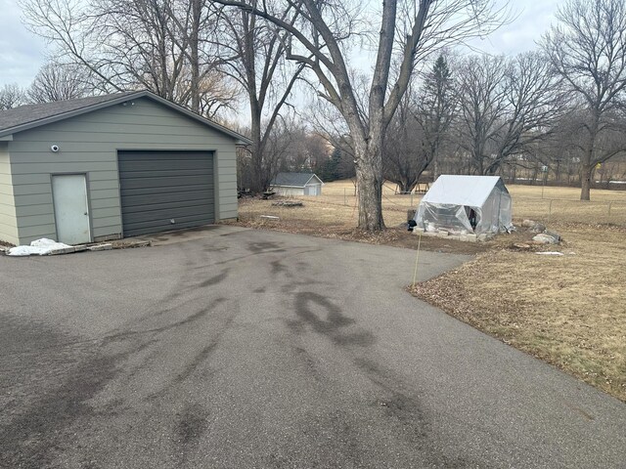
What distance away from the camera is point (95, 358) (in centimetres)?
459

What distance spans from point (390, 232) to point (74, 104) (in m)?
10.4

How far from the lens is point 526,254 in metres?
10.9

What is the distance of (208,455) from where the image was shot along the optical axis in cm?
303

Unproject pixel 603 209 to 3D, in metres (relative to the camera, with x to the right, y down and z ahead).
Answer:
(16.77, -1.44, 24.52)

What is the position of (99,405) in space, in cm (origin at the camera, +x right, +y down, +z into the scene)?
(-185, 147, 366)

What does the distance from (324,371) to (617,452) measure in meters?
2.49

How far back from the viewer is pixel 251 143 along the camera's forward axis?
16.4m

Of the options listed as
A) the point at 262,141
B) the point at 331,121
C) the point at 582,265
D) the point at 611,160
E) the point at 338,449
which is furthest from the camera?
the point at 611,160

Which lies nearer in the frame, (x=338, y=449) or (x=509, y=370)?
(x=338, y=449)

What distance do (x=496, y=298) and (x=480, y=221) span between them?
6.83m

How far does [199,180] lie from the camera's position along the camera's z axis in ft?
49.4

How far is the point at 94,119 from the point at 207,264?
229 inches

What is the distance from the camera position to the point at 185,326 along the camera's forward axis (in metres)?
5.59

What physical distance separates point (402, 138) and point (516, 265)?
30740 millimetres

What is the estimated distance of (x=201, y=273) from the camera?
8656mm

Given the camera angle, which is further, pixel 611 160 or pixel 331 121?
pixel 611 160

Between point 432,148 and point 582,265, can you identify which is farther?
point 432,148

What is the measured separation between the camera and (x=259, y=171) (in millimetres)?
27922

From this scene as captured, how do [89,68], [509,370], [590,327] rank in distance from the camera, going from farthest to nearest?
[89,68] → [590,327] → [509,370]

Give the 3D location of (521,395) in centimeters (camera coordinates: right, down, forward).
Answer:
(199, 153, 404)

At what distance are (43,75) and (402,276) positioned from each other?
46108mm

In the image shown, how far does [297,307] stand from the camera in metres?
6.52
